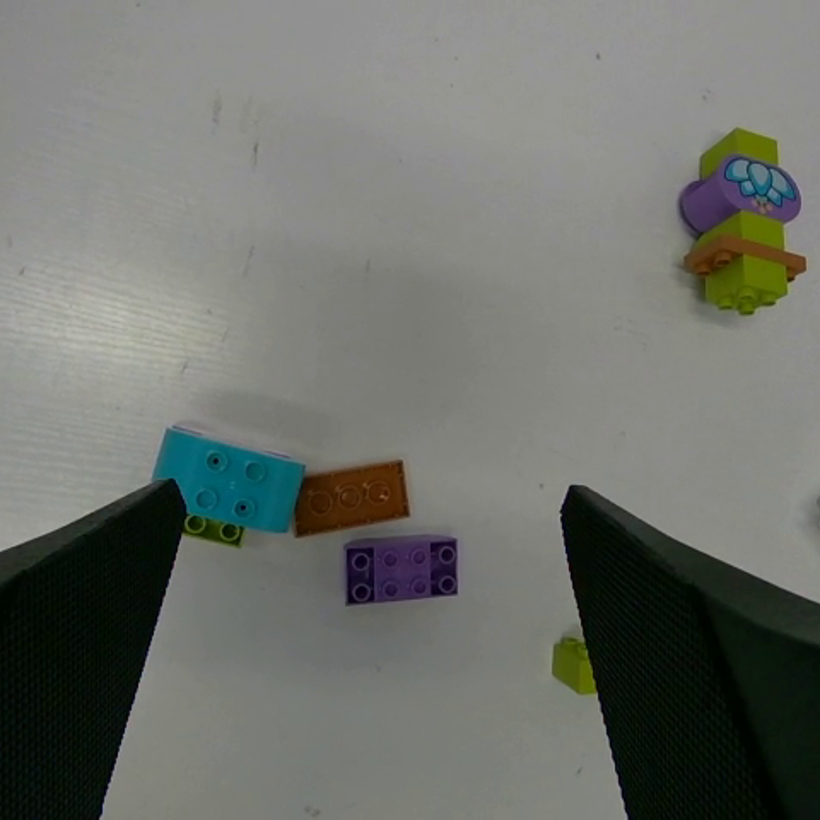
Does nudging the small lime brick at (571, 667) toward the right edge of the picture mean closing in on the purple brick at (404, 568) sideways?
No
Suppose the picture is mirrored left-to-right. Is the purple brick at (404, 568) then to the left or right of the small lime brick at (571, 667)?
Right
